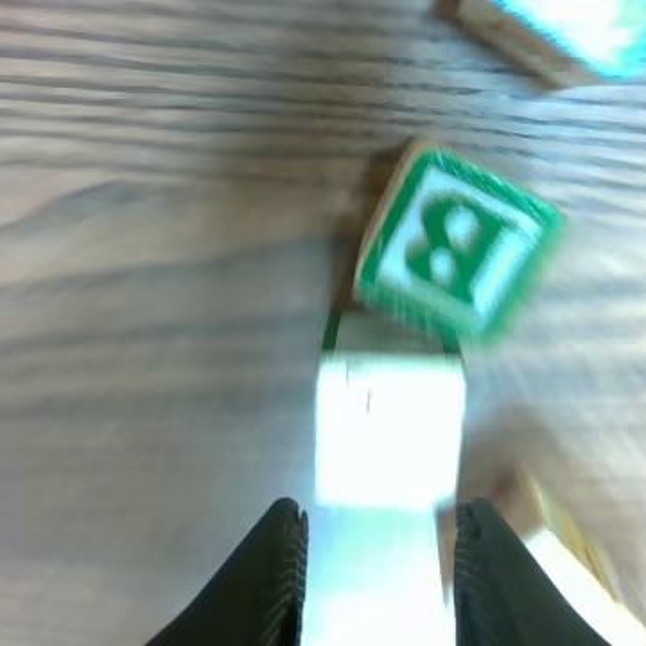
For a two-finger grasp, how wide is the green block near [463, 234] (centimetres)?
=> 3.1 cm
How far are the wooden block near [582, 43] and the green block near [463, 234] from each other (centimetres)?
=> 3.6 cm
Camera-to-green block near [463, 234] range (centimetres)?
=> 10.5 cm
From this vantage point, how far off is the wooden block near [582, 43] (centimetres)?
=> 9.4 cm
